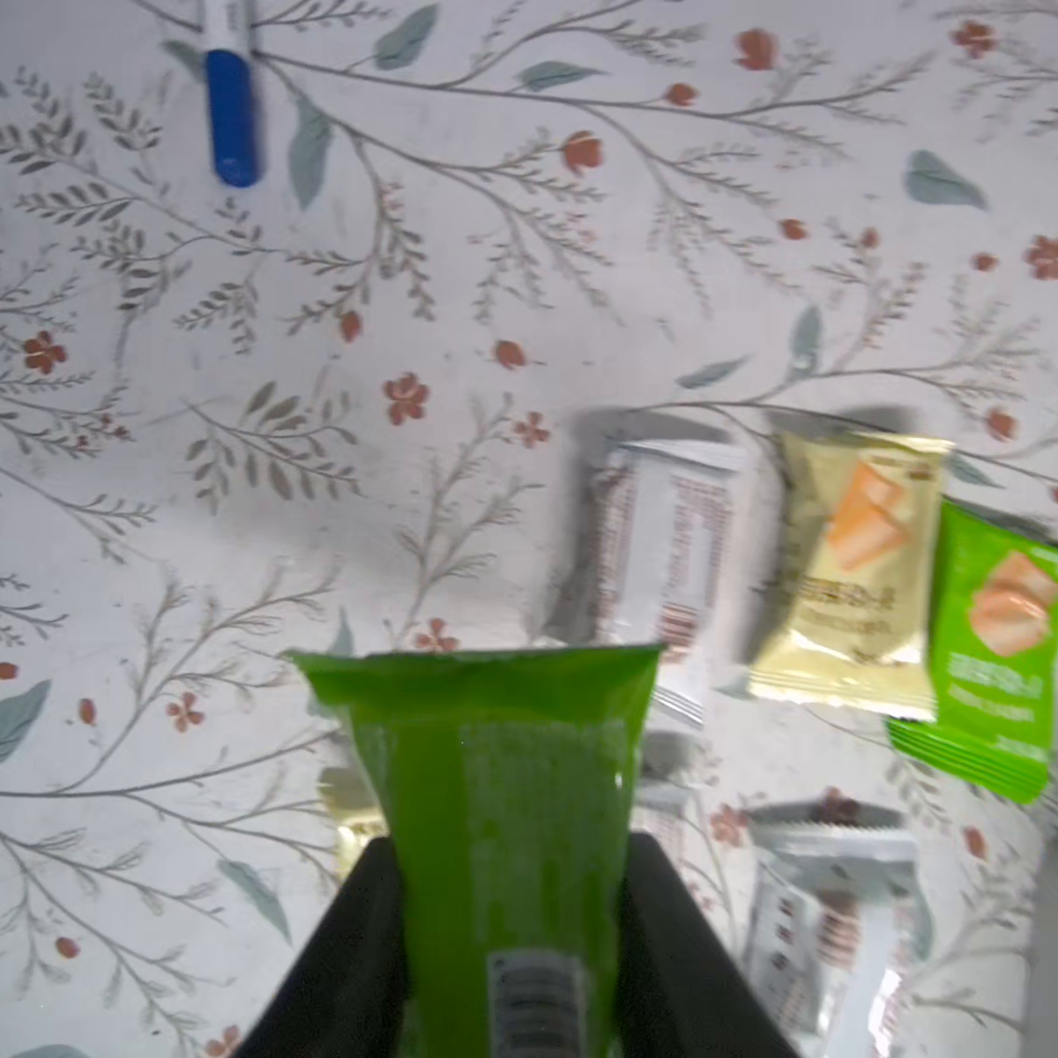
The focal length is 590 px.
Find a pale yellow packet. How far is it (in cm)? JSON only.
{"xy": [842, 651], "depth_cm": 18.5}
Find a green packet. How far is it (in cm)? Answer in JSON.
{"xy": [1007, 582], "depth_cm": 19.2}
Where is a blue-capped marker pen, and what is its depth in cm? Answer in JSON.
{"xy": [231, 97], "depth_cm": 20.3}
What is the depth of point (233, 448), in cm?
20.7
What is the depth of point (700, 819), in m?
0.200
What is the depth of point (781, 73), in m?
0.219
